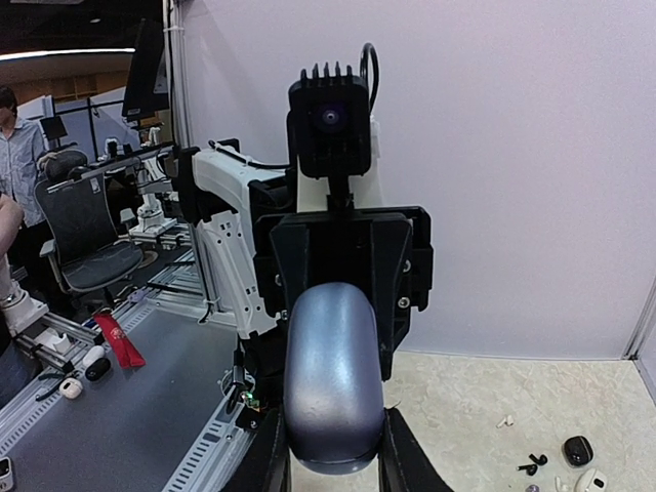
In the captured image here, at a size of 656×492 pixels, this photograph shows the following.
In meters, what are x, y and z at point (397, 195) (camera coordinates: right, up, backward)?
(0.119, 0.088, -0.607)

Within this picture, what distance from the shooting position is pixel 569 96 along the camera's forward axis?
0.45 metres

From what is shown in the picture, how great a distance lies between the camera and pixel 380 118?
0.56 metres

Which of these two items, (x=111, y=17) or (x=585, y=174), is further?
(x=111, y=17)

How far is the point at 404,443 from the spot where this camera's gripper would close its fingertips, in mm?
28

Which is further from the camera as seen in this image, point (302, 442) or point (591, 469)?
point (591, 469)

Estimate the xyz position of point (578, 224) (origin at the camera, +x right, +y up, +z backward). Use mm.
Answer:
(455, 36, -528)

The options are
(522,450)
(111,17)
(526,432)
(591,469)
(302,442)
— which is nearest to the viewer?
(302,442)

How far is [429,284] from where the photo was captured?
204 mm

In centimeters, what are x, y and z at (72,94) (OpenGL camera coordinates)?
(-360.7, 210.5, -367.2)

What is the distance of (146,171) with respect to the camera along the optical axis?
32.39 inches

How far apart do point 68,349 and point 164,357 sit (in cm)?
28.5

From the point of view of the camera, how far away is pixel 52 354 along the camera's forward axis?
613 millimetres

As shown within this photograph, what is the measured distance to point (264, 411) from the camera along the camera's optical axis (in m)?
0.52

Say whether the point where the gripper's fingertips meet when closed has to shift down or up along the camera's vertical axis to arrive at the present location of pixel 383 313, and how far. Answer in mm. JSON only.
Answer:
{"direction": "up", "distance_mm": 26}

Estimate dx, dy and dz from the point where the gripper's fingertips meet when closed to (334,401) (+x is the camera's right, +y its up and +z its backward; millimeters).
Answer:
(0, 14, 11)

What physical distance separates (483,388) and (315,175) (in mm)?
566

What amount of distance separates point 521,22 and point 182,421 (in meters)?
0.87

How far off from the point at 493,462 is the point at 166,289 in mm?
902

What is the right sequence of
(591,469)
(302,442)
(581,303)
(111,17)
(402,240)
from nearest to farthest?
(302,442), (402,240), (591,469), (581,303), (111,17)

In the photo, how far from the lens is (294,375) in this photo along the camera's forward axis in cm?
9.0

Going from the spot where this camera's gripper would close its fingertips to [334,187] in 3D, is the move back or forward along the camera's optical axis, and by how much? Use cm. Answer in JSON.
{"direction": "forward", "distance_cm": 9.2}

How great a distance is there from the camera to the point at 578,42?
15.94 inches

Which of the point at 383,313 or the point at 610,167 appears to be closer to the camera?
the point at 383,313

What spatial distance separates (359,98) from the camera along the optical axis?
0.14 metres

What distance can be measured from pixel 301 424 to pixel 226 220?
18.18 inches

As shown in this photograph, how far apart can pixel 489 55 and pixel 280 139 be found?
397 millimetres
